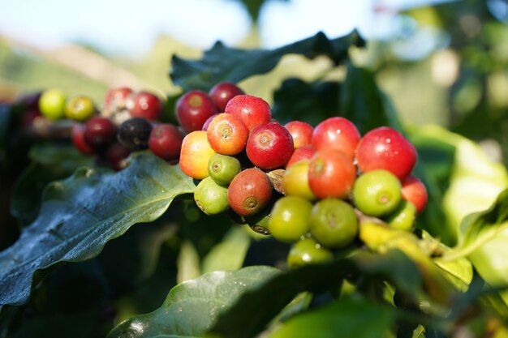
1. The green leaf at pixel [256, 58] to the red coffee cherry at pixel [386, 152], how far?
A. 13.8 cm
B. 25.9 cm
A
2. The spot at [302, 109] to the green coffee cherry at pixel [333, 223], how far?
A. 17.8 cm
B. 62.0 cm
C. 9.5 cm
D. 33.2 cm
A
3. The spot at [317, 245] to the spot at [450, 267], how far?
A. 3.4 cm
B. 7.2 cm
A
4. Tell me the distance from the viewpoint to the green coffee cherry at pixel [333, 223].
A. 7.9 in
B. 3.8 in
A
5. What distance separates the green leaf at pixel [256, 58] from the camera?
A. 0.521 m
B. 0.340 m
B
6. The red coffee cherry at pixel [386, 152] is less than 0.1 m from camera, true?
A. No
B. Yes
A
